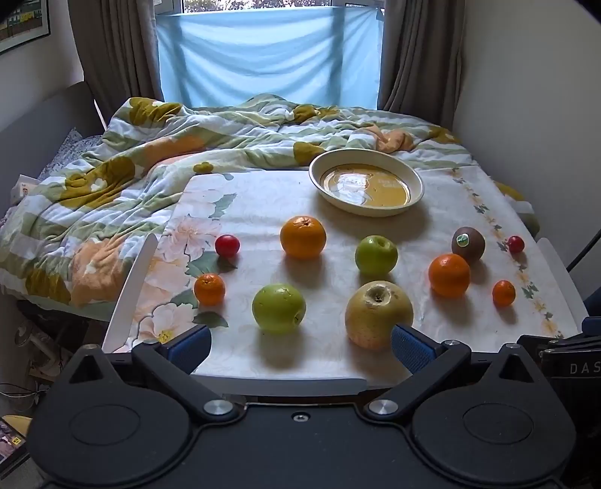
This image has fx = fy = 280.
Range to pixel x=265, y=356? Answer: 26.7 centimeters
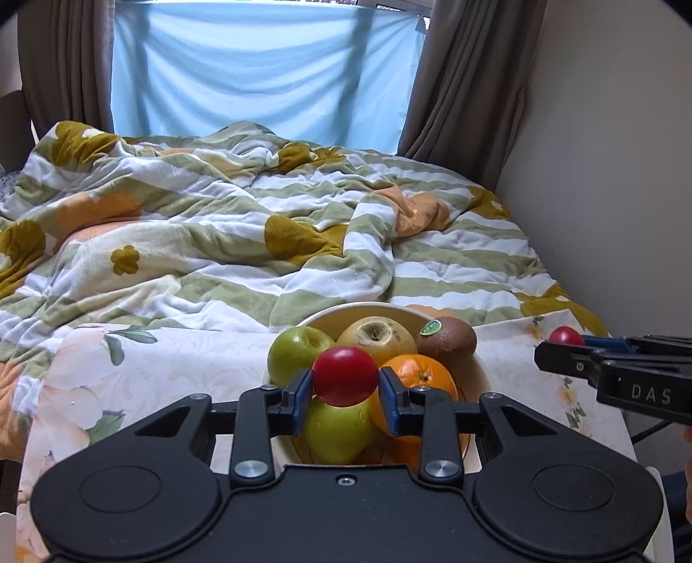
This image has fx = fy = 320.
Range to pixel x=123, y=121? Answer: 94.8 centimeters
